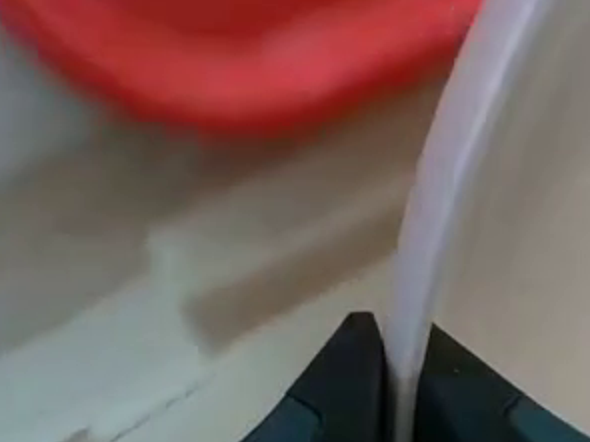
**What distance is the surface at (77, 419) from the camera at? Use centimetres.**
It's about 19.8 centimetres away.

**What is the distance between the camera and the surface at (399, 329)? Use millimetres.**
Estimated at 87 millimetres.

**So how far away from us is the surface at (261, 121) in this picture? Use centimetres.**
Roughly 17.9 centimetres from the viewpoint.

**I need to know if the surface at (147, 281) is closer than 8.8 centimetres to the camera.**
no

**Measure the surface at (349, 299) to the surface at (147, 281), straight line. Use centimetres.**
About 6.8 centimetres.

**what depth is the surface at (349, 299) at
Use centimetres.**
Looks like 22.1 centimetres.

